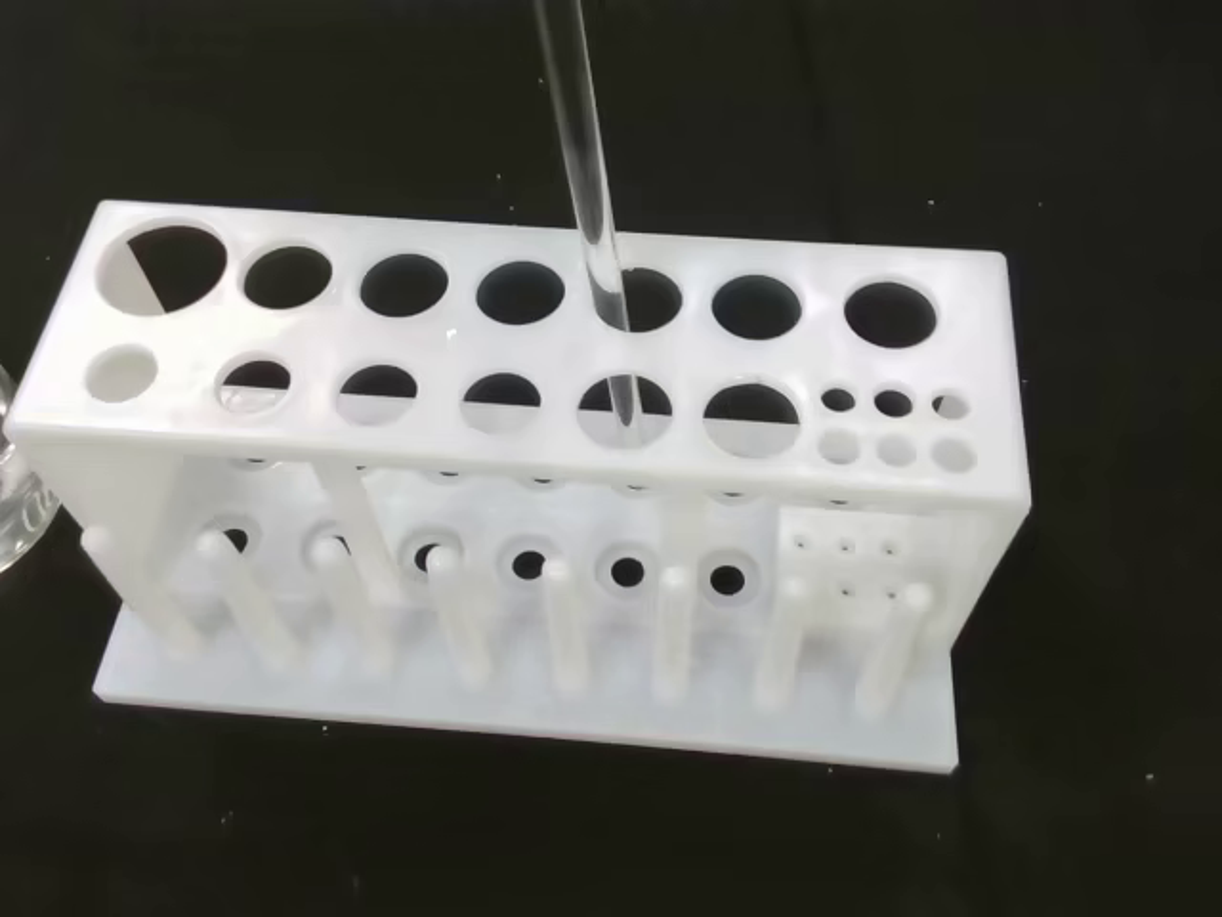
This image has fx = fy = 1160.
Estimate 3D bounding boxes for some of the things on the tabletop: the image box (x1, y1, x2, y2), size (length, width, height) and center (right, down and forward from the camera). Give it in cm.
- white test tube rack: [8, 203, 1029, 772], [24.9, 15.6, 8.9], [-3.1, -1.6, 31.5] cm

